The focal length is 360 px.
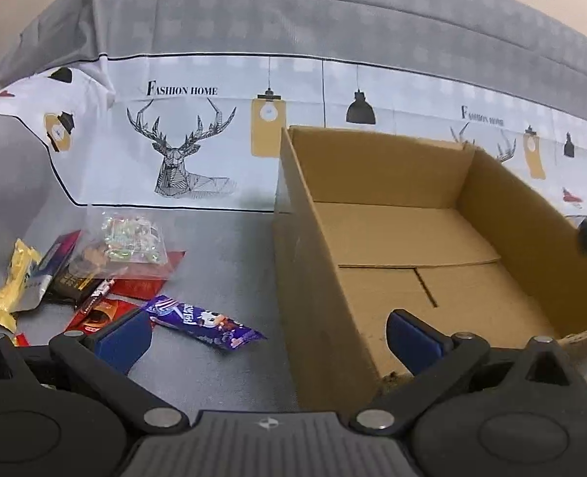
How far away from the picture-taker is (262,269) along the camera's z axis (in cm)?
39.9

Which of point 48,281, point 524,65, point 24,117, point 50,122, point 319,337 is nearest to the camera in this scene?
point 319,337

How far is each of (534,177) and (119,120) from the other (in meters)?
0.87

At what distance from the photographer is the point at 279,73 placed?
0.59 metres

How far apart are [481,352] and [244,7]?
66.4cm

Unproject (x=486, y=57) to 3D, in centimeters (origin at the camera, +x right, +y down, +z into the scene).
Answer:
(43.1, -39.1, 64.3)

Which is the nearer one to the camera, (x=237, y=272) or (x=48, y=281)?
(x=48, y=281)

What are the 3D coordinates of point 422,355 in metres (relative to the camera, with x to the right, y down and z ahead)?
(0.043, 0.039, 0.110)

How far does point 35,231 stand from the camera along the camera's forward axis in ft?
1.18

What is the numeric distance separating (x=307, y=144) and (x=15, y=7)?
89.2cm

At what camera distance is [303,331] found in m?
0.25

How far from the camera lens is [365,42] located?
605 millimetres

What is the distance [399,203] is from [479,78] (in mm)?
425

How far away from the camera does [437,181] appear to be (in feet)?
1.56

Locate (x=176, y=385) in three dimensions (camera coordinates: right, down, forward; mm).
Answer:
(-91, 117, 259)

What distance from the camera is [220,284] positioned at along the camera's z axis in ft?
1.20

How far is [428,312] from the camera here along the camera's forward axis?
0.33 meters

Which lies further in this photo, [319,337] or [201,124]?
[201,124]

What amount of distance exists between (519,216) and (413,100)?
35.7cm

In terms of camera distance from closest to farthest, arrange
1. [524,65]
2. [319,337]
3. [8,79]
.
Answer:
[319,337]
[8,79]
[524,65]

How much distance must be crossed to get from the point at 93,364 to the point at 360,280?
0.31 m

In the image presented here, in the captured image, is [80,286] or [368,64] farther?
[368,64]

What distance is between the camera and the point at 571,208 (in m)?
0.64
